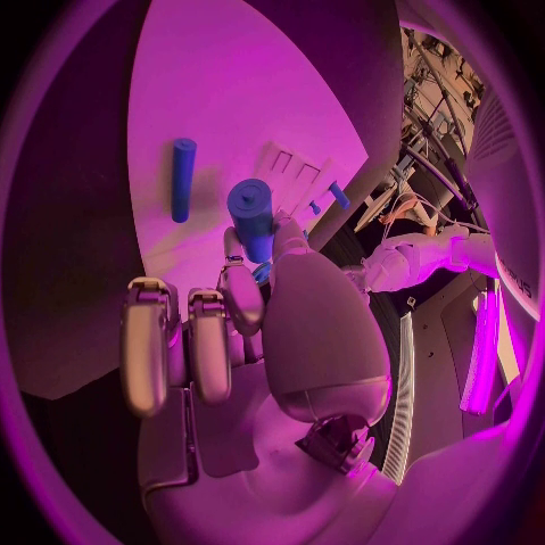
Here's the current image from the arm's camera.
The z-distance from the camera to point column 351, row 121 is 0.15 m.
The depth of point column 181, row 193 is 0.09 m.
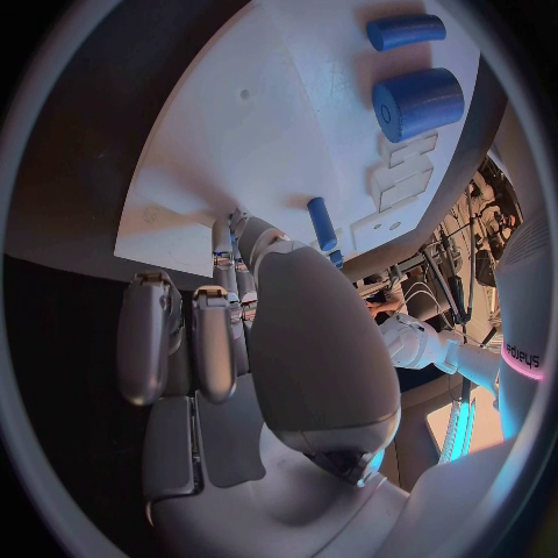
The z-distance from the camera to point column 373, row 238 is 0.26 m.
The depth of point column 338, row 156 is 0.11 m.
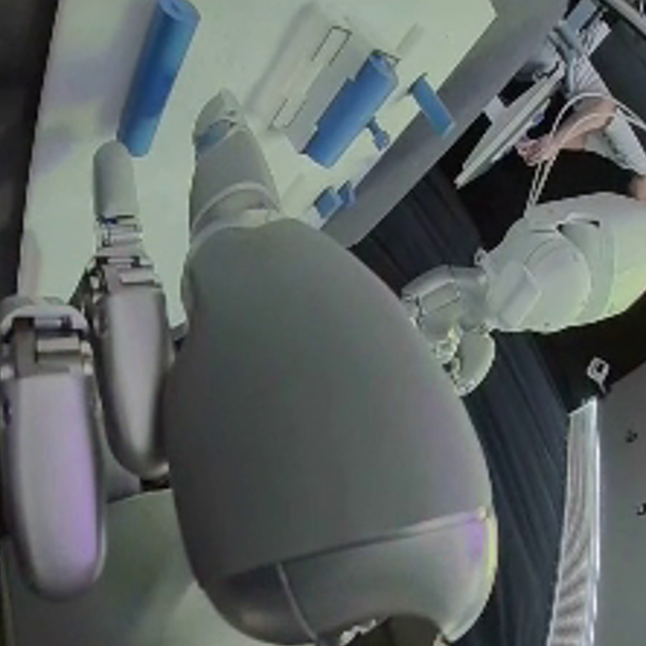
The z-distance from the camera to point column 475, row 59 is 0.41 m.
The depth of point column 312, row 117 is 0.20 m.
